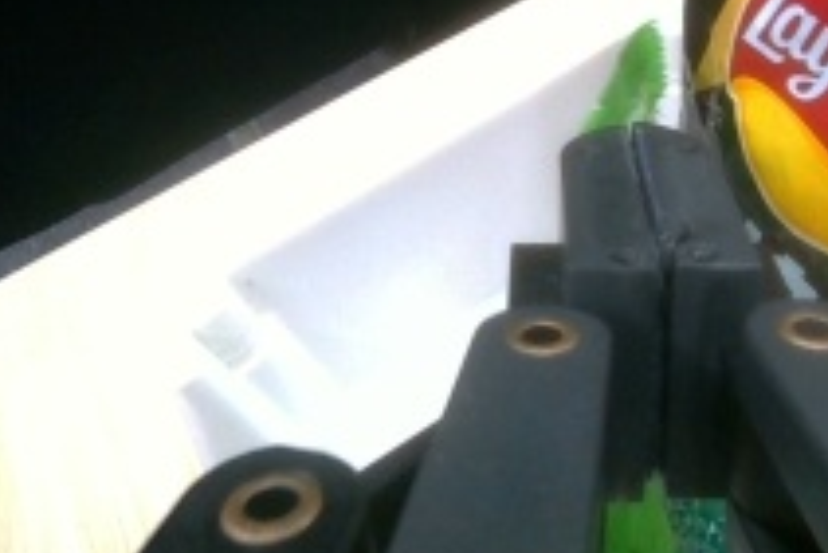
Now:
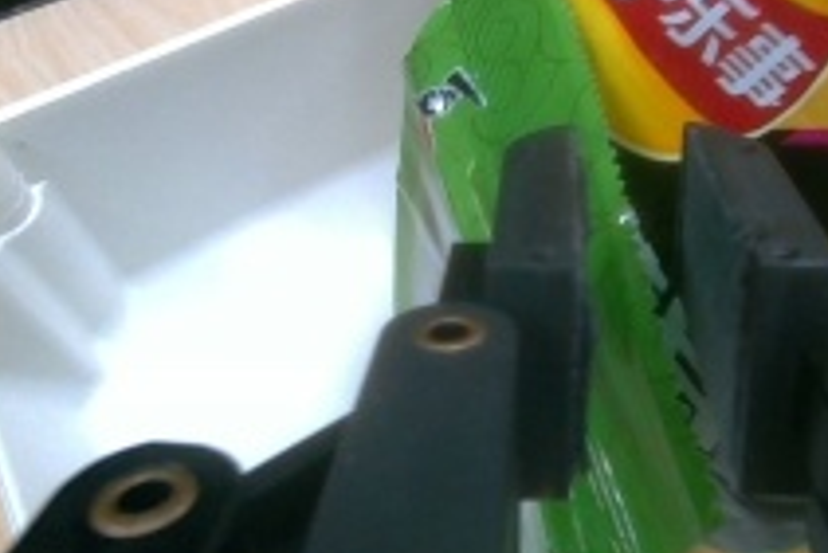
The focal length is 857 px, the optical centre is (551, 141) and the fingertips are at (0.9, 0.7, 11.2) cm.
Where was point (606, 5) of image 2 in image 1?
[789, 109]
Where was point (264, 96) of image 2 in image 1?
[458, 216]
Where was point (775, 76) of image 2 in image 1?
out of view
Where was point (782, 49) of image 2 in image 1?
out of view
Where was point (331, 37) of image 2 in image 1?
[516, 156]
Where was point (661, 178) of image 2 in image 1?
out of view
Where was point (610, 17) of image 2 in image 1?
[795, 121]
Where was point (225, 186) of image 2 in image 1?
[427, 304]
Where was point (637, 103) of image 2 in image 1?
out of view
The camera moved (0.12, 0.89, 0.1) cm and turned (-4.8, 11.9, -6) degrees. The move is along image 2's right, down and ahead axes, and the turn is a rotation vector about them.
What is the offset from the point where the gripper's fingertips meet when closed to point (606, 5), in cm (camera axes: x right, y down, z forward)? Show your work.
In image 1: (789, 109)
Lens distortion: small
Corrected for the turn = (789, 109) rotated by (4.8, -11.9, 6) degrees = (612, 54)
Shift in y = 54 - 5 = 49 px
Pixels from centre = 54 - 141 = -87 px
Depth = (focal length * move down - pixels from centre * move ahead) / shift = (857 * 0.89 - (-87) * 0.1) / 49 = (762.73 - (-8.7)) / 49 = 771.43 / 49 = 15.7 cm
Right of the camera = (x - centre x) * depth / focal length = (606 - 551) * 15.7 / 857 = 1.0 cm
Down from the camera = (y - centre y) * depth / focal length = (5 - 141) * 15.7 / 857 = -2.5 cm
From the fingertips = (right, down, depth) - fingertips = (1.0, -2.5, 15.7) - (0.9, 0.7, 11.2) = (0.1, -3.2, 4.5) cm
Between the fingers? no
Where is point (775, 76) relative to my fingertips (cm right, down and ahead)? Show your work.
In image 1: out of view, so can't triangulate
Depth by eye ~ 12.8 cm
Right of the camera = (x - centre x) * depth / focal length = (775 - 551) * 12.8 / 857 = 3.3 cm
Down from the camera = (y - centre y) * depth / focal length = (76 - 141) * 12.8 / 857 = -1.0 cm
From the fingertips = (right, down, depth) - fingertips = (3.3, -1.0, 12.8) - (0.9, 0.7, 11.2) = (2.4, -1.7, 1.6) cm
Between the fingers? no
